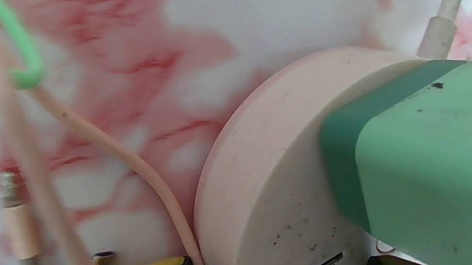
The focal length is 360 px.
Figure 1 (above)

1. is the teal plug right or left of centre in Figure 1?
right
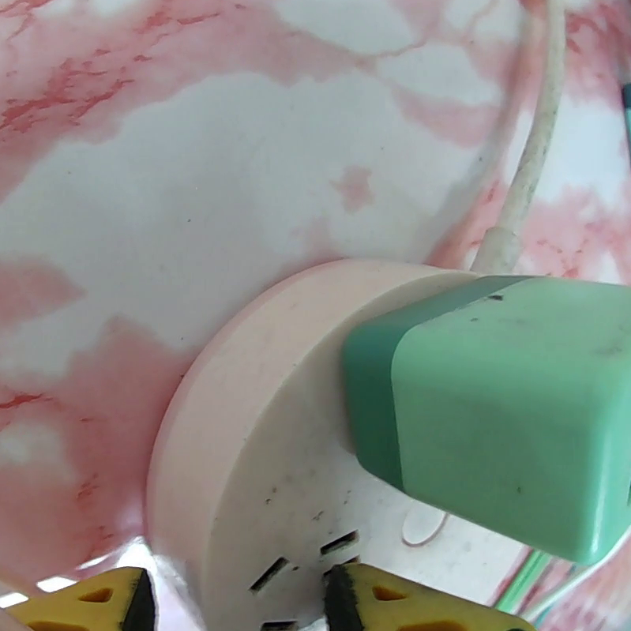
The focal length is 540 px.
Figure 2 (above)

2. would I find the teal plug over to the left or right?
right
